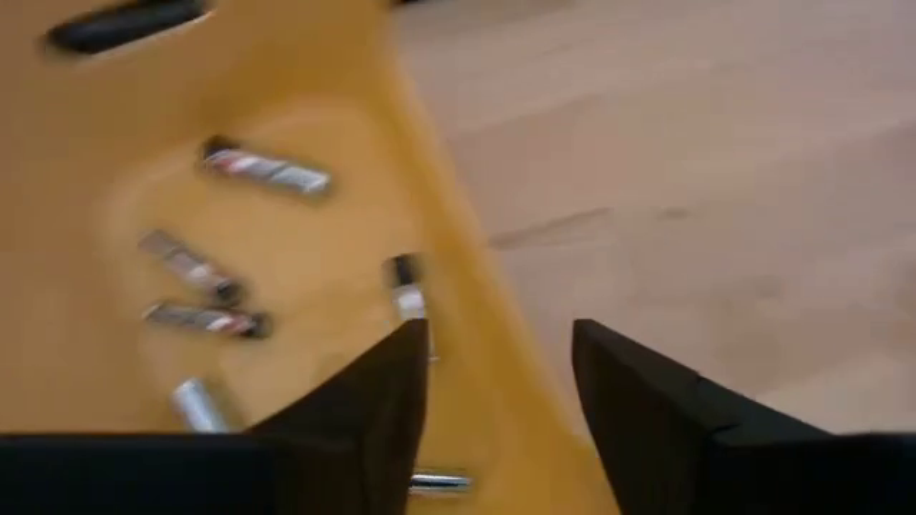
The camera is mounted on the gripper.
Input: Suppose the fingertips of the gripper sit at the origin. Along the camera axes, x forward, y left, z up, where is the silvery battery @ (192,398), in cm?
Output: [6.0, 10.9, -3.1]
